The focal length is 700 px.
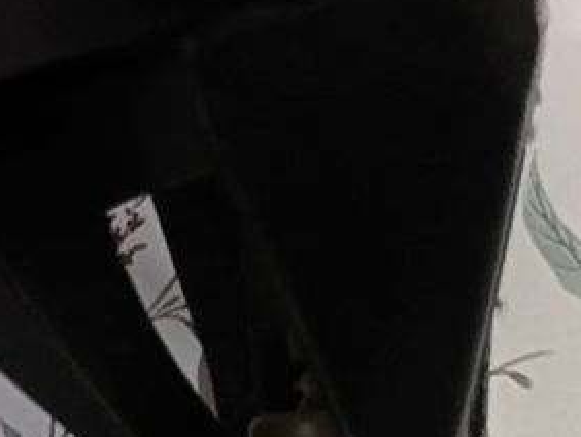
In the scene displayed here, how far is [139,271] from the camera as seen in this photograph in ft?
0.493

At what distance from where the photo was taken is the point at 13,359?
0.068 meters

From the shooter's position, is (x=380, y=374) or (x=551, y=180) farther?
(x=551, y=180)

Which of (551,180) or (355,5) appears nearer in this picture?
(355,5)

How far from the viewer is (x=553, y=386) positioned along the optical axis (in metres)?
0.119

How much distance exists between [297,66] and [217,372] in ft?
0.236

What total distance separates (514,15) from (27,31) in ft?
0.103

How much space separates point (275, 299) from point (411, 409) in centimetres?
4.2

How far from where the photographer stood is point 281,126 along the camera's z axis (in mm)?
44

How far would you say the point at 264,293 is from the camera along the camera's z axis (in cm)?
9.8

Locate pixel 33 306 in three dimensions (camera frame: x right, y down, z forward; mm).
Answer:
(-24, 8, 62)

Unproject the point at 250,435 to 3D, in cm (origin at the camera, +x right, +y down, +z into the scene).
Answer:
(-0.6, 2.9, 9.2)

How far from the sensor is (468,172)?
0.141 feet

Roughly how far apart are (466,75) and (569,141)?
108mm

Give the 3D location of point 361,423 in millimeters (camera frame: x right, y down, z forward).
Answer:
(6, 18, 60)

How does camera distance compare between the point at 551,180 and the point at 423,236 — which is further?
the point at 551,180

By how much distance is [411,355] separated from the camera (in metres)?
0.054

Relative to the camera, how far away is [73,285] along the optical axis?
66mm

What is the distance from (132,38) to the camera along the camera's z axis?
0.043 metres

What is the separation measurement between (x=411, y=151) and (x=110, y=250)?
0.039 m
